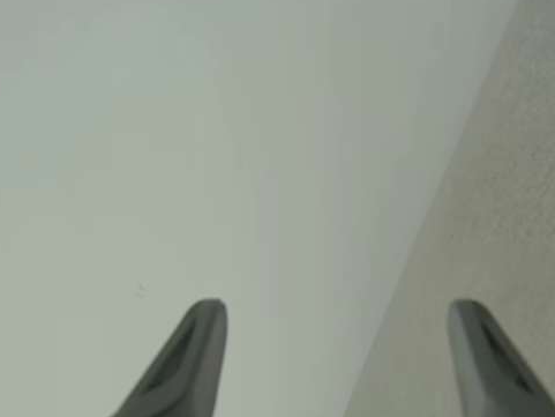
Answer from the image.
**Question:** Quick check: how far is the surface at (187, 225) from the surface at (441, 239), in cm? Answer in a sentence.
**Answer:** Going straight from the surface at (187, 225) to the surface at (441, 239) covers 36.4 centimeters.

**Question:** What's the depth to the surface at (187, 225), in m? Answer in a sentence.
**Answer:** The camera is separated from the surface at (187, 225) by 0.687 meters.

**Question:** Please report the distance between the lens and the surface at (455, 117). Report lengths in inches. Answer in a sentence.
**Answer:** The camera is separated from the surface at (455, 117) by 24.0 inches.

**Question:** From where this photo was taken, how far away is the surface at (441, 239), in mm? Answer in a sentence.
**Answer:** In this image, the depth of the surface at (441, 239) is roughly 400 millimeters.

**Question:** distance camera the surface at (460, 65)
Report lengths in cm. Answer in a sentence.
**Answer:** The distance between the lens and the surface at (460, 65) is 58.9 centimeters.

